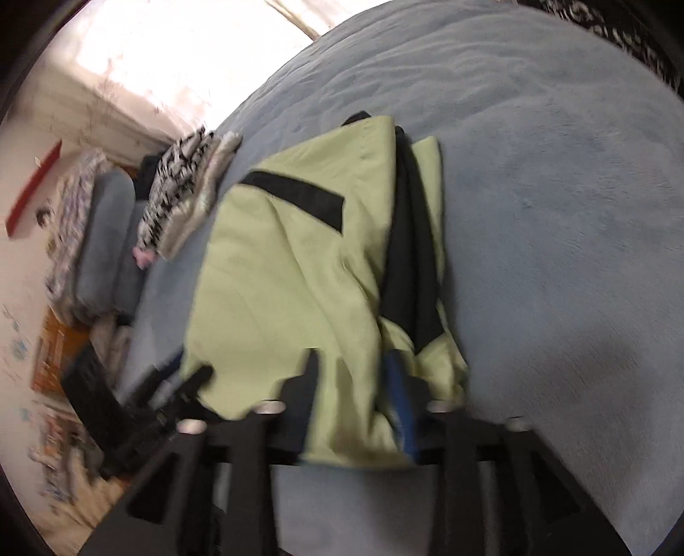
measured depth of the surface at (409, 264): 0.177 m
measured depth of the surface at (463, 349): 0.166 m
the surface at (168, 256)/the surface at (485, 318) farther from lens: the surface at (168, 256)
